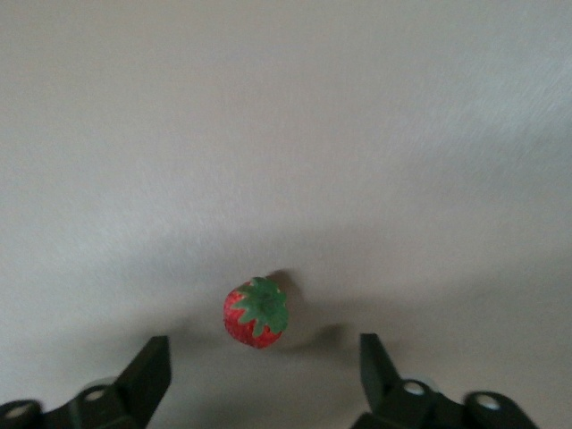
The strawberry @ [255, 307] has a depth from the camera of 15.6 cm.
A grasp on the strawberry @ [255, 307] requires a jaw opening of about 3.1 cm.
